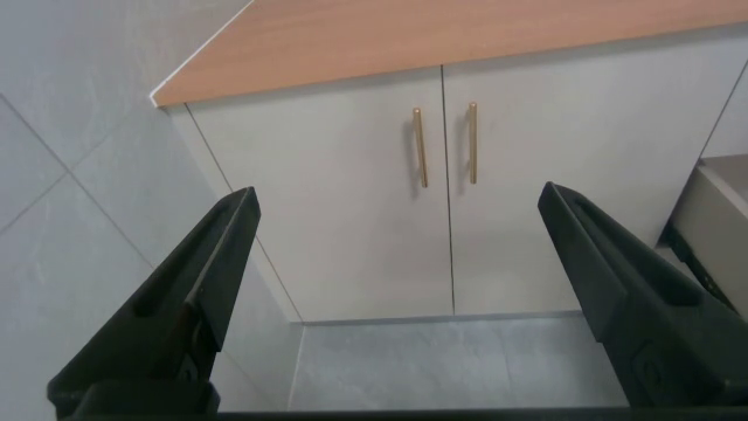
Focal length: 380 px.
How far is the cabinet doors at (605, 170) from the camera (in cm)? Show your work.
Real span ~ 41.0 cm
Edges: (449, 178), (693, 167)
Span in pixels = sqrt((693 - 449)**2 + (178 - 167)**2) = 244 px
Depth = focal length * real span / span in pixels = 380 * 41.0 / 244 = 63.9 cm
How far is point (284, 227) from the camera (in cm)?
76.4
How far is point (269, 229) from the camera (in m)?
0.771
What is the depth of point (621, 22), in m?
0.541
